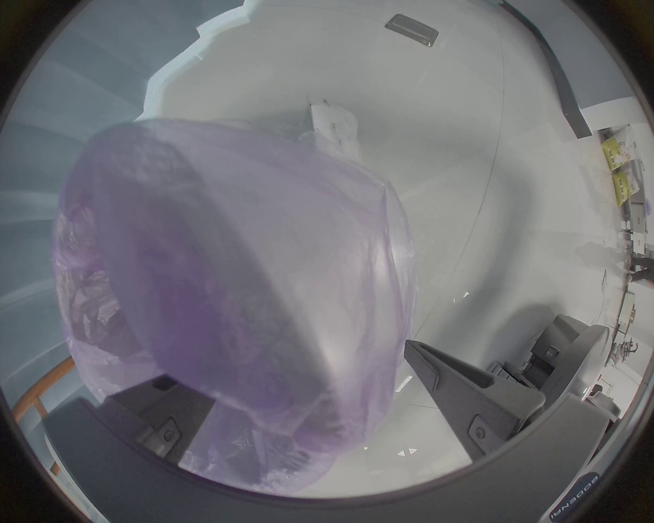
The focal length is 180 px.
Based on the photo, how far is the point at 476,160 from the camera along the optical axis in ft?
0.797

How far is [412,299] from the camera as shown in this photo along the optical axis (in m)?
0.285

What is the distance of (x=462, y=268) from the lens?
0.274m

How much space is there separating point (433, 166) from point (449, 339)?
33.2 cm

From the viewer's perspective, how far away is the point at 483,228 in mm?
262

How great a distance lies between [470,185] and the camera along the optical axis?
0.824ft

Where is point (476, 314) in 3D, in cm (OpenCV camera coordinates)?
(31.2, 11.0, 28.8)

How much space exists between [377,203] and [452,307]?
0.244 m

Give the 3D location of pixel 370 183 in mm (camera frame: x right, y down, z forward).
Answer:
(64, -113, 241)

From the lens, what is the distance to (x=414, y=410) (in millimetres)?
332

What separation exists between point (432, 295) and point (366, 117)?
1.066 ft

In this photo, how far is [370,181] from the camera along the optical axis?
24.2 centimetres

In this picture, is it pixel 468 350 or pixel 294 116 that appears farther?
pixel 468 350

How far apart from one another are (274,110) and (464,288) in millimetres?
469

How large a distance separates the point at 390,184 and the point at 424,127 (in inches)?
5.36

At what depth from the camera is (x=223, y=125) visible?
0.225 m

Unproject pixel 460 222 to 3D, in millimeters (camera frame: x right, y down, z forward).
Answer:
(238, -70, 262)

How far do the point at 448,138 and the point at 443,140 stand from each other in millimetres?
14

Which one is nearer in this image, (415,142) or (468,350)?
(415,142)

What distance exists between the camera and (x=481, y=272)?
274 millimetres

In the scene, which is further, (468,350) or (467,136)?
(468,350)
